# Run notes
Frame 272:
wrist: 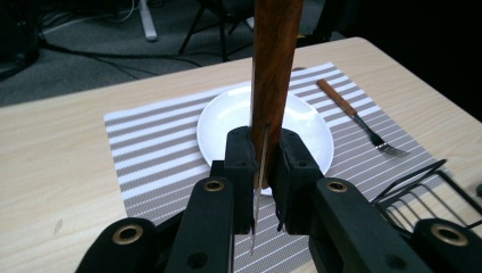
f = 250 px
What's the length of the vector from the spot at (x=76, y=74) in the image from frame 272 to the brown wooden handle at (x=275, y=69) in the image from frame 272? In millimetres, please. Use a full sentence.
Measured point to point, the spot at (x=76, y=74) in the image from frame 272 and the brown wooden handle at (x=275, y=69) in the image from frame 272 are 1583 mm apart.
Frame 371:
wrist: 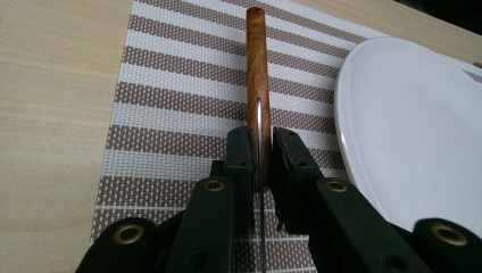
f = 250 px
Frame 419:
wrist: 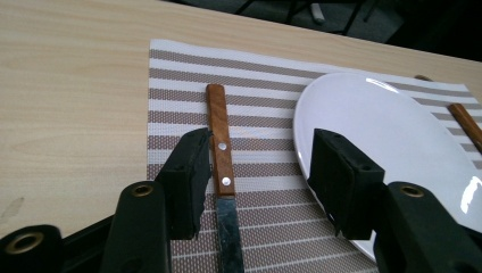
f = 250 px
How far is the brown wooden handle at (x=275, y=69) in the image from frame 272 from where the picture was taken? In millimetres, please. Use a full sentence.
The distance from the camera to the brown wooden handle at (x=275, y=69) in the image from frame 272 is 73 mm.
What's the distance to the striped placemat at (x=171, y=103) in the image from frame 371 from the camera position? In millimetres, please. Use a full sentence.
The depth of the striped placemat at (x=171, y=103) in the image from frame 371 is 120 mm.
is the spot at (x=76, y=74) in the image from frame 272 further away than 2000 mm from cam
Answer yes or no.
No.
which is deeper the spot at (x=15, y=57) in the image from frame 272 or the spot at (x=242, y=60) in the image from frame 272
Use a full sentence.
Of the spot at (x=15, y=57) in the image from frame 272 and the spot at (x=242, y=60) in the image from frame 272, the more distant from the viewpoint is the spot at (x=15, y=57) in the image from frame 272.
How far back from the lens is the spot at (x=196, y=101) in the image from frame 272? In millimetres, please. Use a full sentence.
The z-distance from the camera to the spot at (x=196, y=101) in the image from frame 272 is 413 mm.
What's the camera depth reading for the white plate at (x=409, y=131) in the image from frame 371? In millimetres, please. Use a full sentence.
Measured from the camera, the white plate at (x=409, y=131) in the image from frame 371 is 171 mm away.
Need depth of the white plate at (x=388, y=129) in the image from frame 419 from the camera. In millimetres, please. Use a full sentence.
The white plate at (x=388, y=129) in the image from frame 419 sits 254 mm from the camera.
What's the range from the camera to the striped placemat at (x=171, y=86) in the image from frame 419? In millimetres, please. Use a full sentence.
Measured from the camera, the striped placemat at (x=171, y=86) in the image from frame 419 is 208 mm away.
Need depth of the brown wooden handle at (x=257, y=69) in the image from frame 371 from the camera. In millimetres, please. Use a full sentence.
The distance from the camera to the brown wooden handle at (x=257, y=69) in the image from frame 371 comes out to 105 mm.
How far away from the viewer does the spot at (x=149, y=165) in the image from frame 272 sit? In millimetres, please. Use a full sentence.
The spot at (x=149, y=165) in the image from frame 272 sits 327 mm from the camera.
